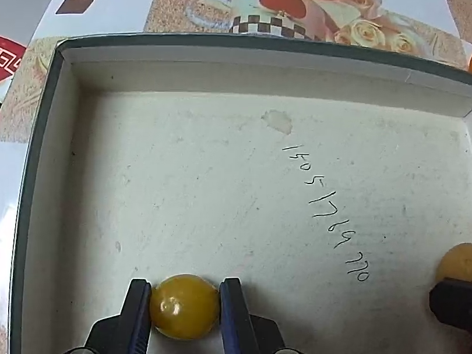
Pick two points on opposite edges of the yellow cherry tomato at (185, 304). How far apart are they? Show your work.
True size ~ 2.2 cm
Opposite edges: (185, 273), (185, 340)
Apparent size = 340 - 273 = 67 px
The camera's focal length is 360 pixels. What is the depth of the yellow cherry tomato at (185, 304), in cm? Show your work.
Distance = focal length * true size / apparent size = 360 * 2.2 / 67 = 11.8 cm
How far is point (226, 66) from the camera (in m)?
0.139
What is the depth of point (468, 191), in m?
0.140
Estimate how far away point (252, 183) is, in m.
0.141
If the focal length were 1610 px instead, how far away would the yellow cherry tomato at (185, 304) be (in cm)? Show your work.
Distance = focal length * true size / apparent size = 1610 * 2.2 / 67 = 52.9 cm
